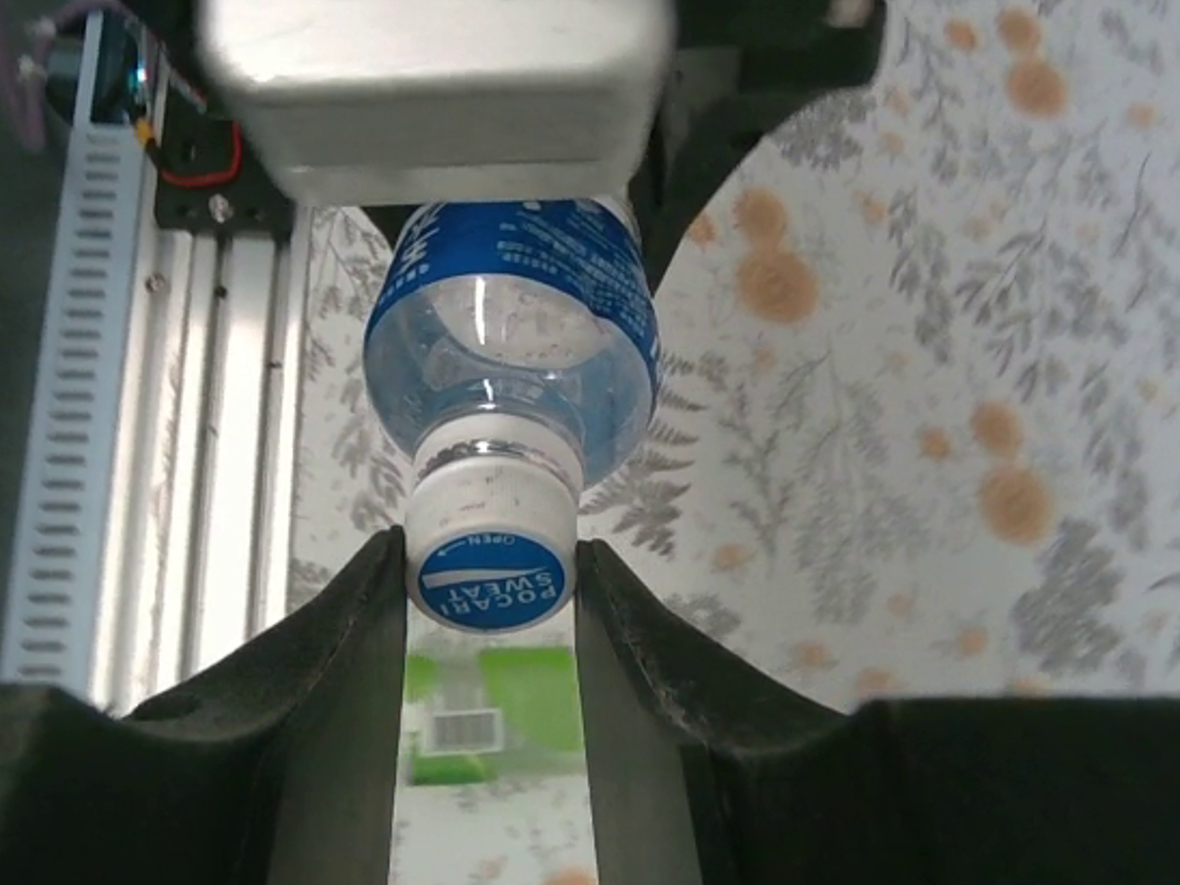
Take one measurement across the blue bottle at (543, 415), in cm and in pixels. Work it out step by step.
Physical span ≈ 5.7 cm
Opposite edges: (381, 420), (650, 413)
Span in pixels = √((650 − 381)² + (420 − 413)²) = 269 px
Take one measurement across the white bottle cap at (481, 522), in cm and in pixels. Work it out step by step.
Physical span ≈ 2.8 cm
Opposite edges: (405, 518), (575, 528)
Span in pixels = √((575 − 405)² + (528 − 518)²) = 170 px
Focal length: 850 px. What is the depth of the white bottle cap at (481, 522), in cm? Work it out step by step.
Distance = focal length × physical span ÷ span in pixels = 850 × 2.8 ÷ 170 = 14.0 cm
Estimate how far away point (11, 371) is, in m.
0.42
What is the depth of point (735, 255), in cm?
46.9
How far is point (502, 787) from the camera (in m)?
0.38
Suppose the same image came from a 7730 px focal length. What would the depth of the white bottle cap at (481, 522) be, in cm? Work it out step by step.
Distance = focal length × physical span ÷ span in pixels = 7730 × 2.8 ÷ 170 = 127.3 cm
